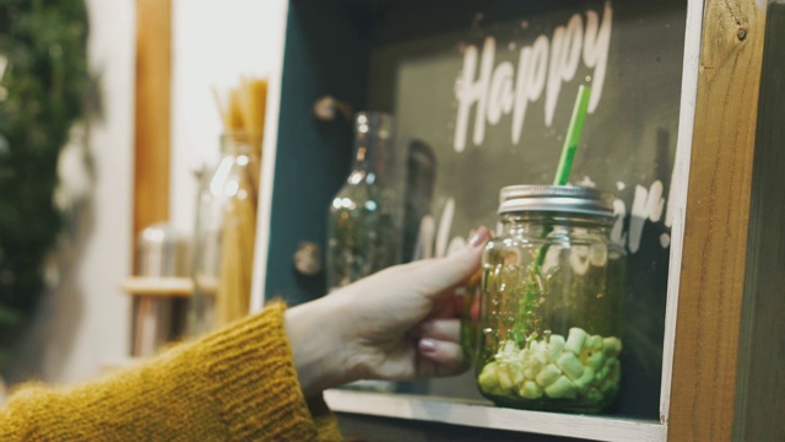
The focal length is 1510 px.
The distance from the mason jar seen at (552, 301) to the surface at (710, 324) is 11.5 centimeters.
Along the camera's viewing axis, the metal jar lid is 93.3 centimeters out.
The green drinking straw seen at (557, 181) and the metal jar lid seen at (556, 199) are 2.7 centimeters apart.
